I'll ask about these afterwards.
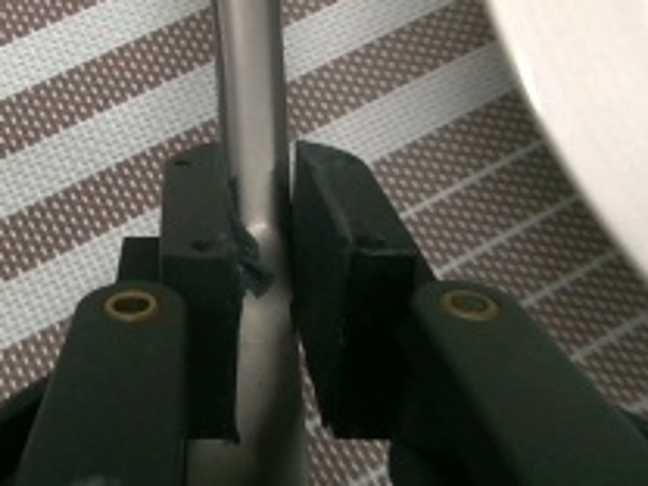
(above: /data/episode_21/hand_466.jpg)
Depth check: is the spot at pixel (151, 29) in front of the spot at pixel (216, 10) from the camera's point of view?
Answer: No
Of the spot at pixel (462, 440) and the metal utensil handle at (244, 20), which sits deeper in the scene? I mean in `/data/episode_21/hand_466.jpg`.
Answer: metal utensil handle at (244, 20)
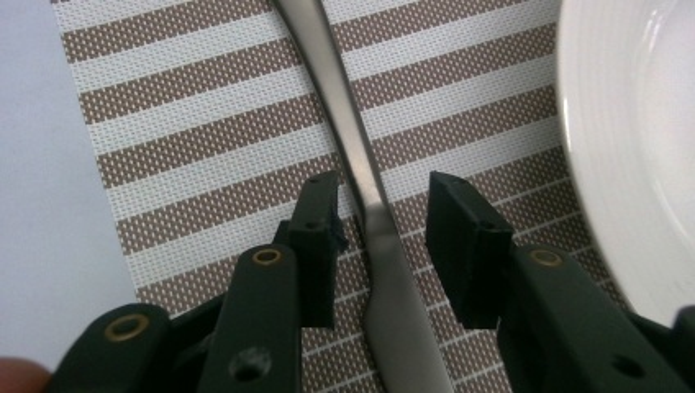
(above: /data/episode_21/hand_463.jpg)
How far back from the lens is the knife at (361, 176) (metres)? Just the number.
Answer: 0.122
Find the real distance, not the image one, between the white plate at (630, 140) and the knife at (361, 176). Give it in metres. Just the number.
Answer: 0.080
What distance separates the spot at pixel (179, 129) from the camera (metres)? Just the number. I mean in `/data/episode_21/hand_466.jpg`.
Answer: 0.133
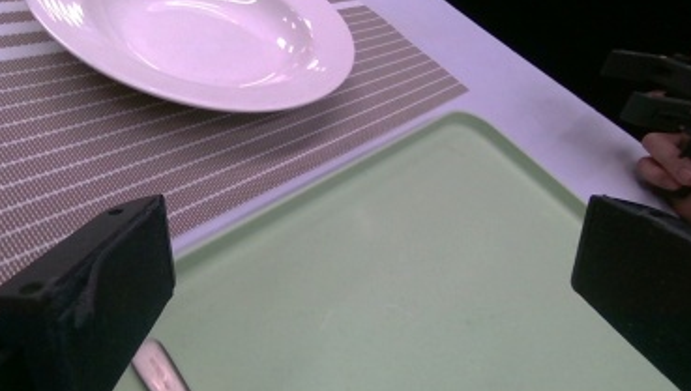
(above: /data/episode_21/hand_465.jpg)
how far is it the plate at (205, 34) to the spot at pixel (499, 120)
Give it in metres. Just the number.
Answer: 0.277
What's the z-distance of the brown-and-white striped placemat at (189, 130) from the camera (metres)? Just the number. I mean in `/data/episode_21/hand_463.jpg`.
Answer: 0.121
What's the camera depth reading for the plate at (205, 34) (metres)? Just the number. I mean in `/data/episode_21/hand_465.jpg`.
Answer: 0.303
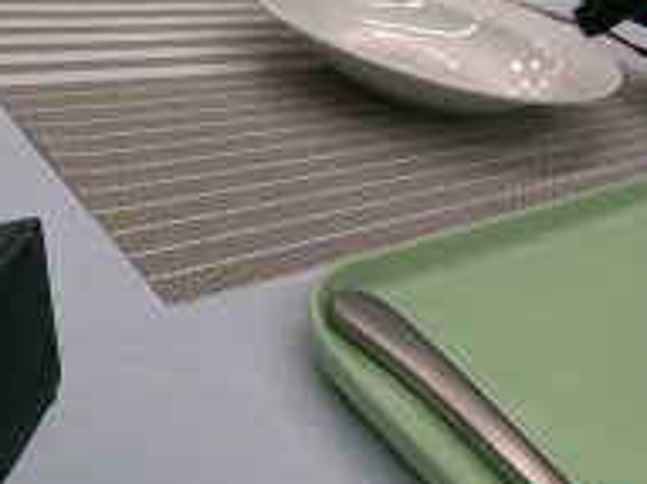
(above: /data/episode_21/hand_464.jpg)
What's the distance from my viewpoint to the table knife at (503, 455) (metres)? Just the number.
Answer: 0.180
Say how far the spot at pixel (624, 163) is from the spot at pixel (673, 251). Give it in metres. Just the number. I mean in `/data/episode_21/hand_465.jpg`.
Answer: 0.431
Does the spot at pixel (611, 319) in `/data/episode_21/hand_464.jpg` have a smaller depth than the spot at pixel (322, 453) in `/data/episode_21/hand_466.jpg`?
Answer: No
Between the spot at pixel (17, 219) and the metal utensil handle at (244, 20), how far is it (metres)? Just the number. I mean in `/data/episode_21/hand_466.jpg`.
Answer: 0.058
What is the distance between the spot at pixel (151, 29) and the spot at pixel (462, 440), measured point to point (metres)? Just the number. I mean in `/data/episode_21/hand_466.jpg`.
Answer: 0.105
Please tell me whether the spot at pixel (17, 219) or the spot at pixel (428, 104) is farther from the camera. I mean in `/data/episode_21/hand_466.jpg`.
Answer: spot at pixel (428, 104)
